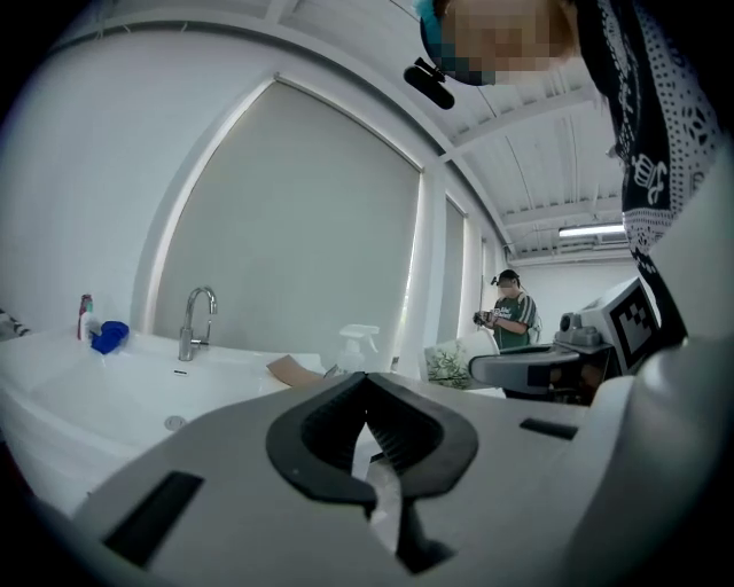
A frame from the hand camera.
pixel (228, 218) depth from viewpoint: 65 centimeters.
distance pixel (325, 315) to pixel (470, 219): 242 centimeters.
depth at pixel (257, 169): 71 centimeters.
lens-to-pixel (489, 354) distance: 15 centimeters.
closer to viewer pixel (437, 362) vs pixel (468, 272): Pixel (437, 362).
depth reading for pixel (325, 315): 96 centimeters.
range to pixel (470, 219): 214 centimeters.
